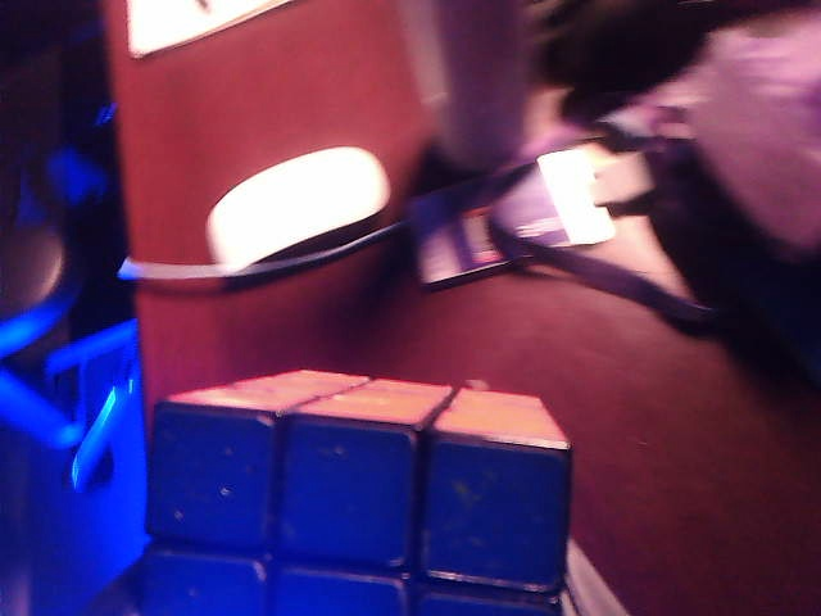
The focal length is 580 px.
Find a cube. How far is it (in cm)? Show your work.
Position in the image: (497, 493)
Opposite edges: (427, 484), (569, 496)
Apparent span = sqrt((569 - 427)^2 + (496 - 484)^2) = 143 px
Physical span ≈ 1.8 cm
Distance = focal length * physical span / apparent span = 580 * 1.8 / 143 = 7.3 cm
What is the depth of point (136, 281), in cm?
37.8
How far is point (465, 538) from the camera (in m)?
0.073
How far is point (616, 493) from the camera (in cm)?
27.5
